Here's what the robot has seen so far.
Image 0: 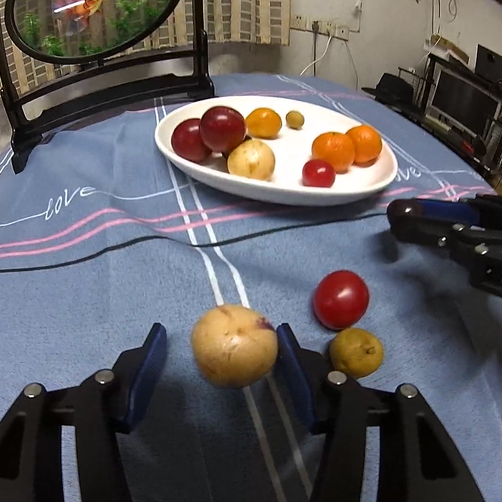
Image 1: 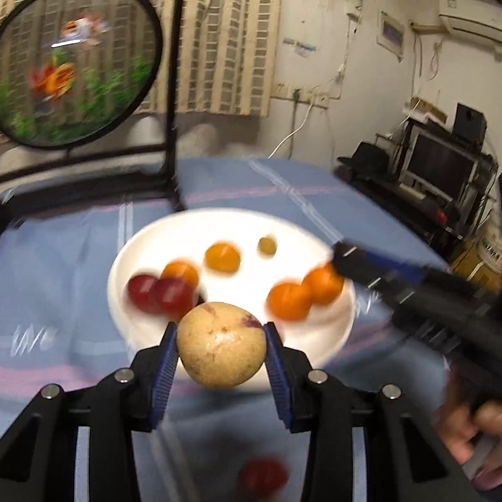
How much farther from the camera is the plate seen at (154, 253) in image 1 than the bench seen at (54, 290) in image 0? 14.5 cm.
